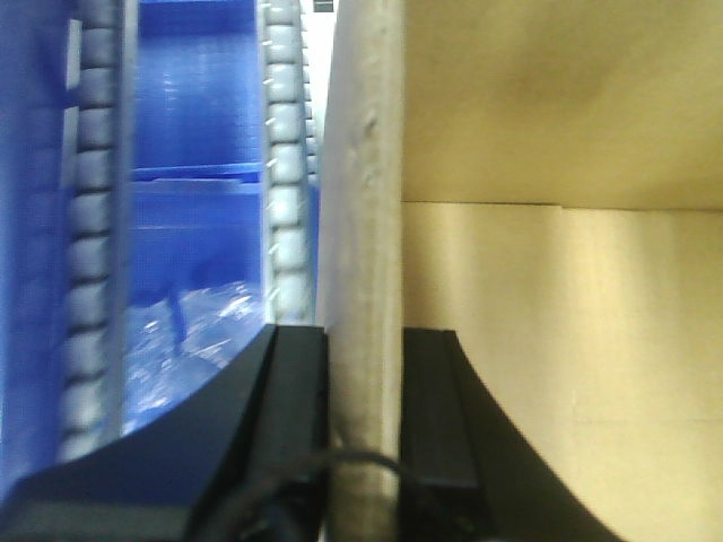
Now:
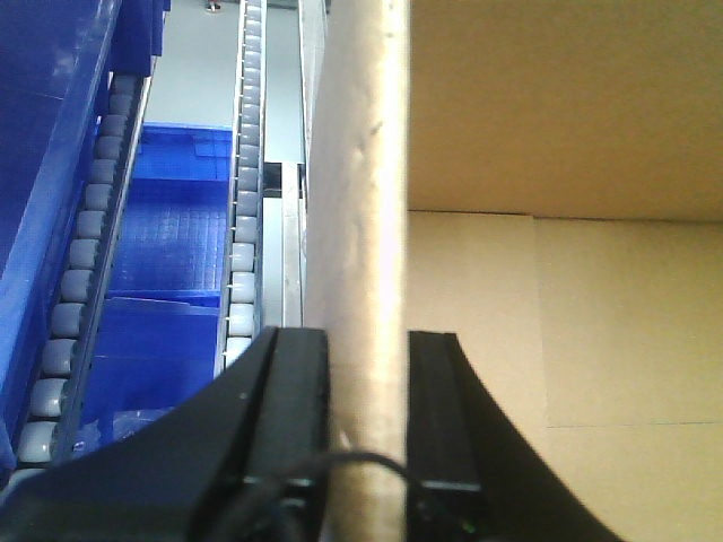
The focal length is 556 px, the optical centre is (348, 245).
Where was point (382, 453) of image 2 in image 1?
moved
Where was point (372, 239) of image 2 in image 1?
moved
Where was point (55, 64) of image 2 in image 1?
out of view
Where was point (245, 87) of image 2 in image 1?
out of view
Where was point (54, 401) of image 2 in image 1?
[94, 404]
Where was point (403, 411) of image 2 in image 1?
moved
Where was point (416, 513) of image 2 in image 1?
on the gripper
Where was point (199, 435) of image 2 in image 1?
on the gripper
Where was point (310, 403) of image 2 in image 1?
on the gripper
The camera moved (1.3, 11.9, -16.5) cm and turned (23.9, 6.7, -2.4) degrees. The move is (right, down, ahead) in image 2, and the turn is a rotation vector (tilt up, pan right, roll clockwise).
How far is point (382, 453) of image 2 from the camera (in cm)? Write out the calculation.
Match in image 1: it moved, so can't triangulate
Depth by eye ≈ 8.5 cm
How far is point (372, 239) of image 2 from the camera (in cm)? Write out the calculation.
Match in image 1: it moved, so can't triangulate
Depth by eye ≈ 9.5 cm
